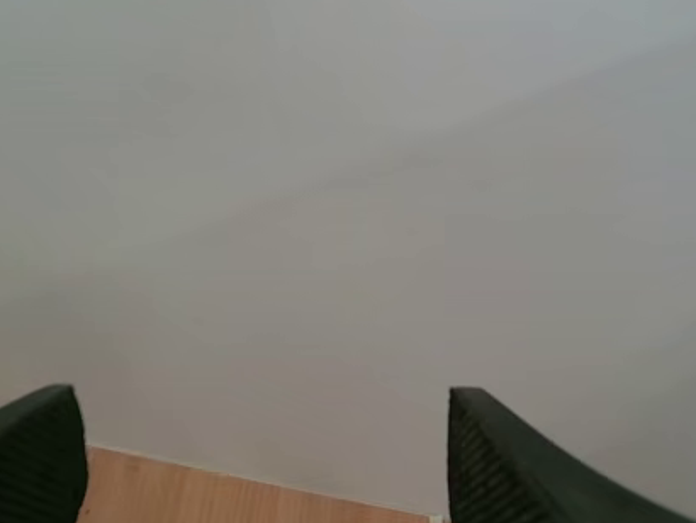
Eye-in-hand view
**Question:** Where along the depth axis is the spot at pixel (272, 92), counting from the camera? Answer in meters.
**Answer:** 0.383 meters

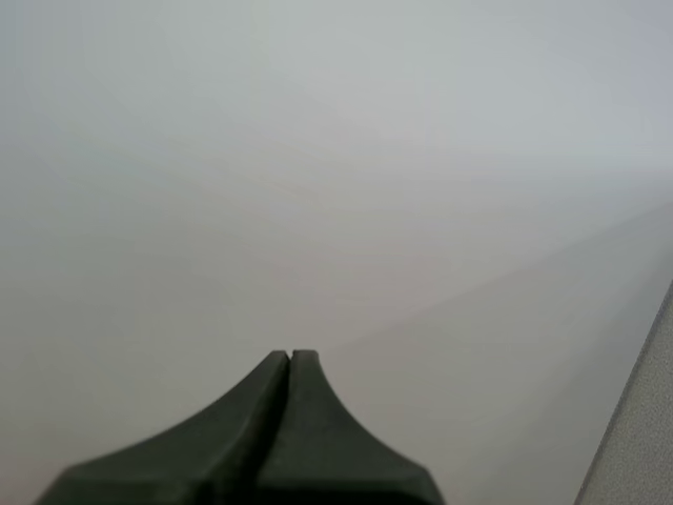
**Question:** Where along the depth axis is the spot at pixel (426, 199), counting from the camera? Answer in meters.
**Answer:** 0.414 meters

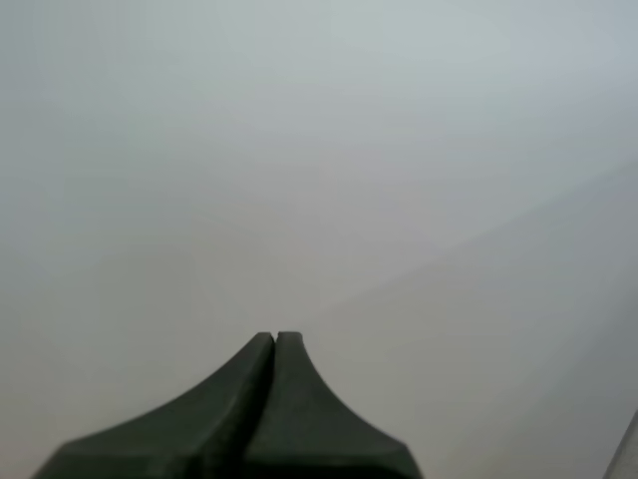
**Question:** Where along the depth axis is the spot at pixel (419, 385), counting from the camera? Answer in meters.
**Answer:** 0.450 meters

